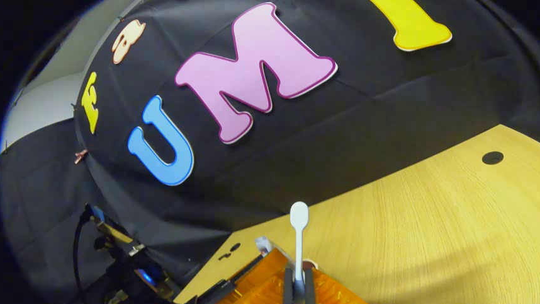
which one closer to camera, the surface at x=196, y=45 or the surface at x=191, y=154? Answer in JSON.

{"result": "surface at x=196, y=45"}

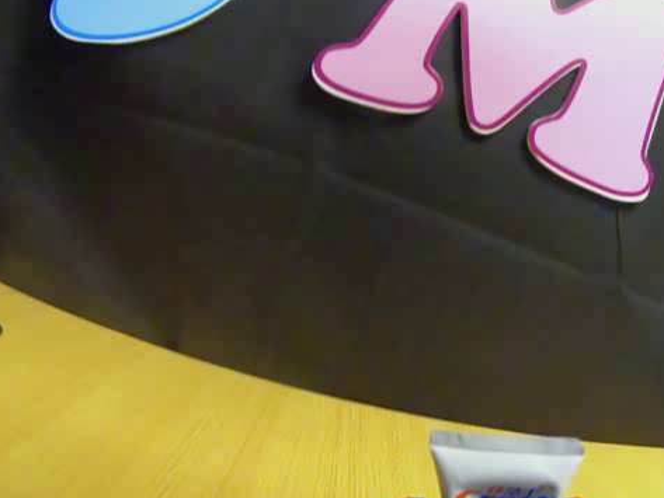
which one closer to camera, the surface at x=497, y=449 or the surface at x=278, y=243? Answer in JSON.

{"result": "surface at x=497, y=449"}

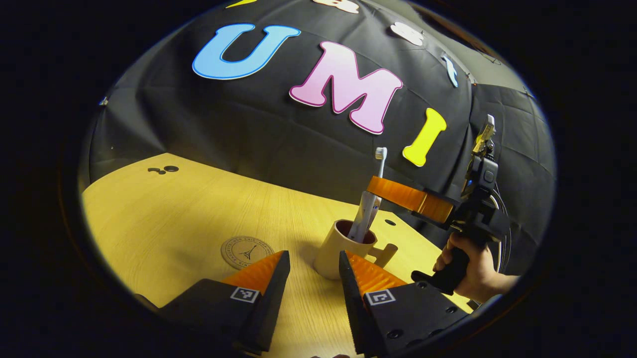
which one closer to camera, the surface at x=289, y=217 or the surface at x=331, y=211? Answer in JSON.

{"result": "surface at x=289, y=217"}

